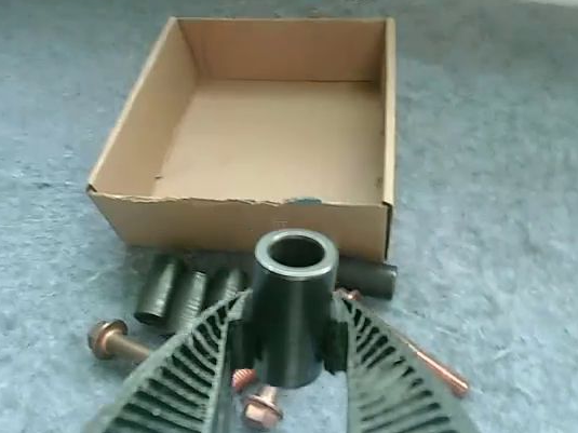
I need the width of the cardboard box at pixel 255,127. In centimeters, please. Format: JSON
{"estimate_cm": 15.2}

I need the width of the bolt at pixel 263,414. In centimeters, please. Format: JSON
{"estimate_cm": 1.5}

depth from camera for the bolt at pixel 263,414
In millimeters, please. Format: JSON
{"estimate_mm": 209}

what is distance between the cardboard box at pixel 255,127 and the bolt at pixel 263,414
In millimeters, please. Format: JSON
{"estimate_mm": 192}

